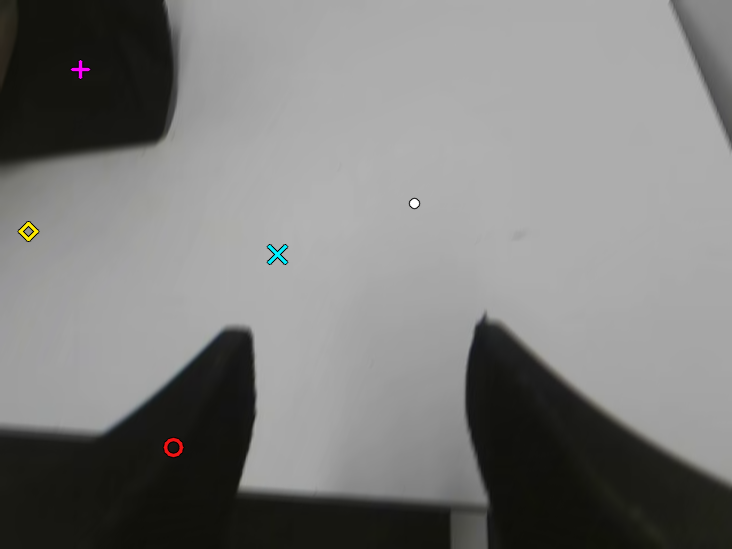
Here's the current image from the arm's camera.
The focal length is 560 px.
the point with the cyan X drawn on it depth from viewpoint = 0.373 meters.
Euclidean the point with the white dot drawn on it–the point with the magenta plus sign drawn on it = 0.239 meters.
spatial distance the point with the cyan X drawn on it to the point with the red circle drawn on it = 0.301 meters.
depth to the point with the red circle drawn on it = 0.075 meters.
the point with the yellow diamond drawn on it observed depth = 0.394 meters.
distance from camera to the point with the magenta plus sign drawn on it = 0.376 meters.
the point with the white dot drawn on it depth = 0.380 meters.
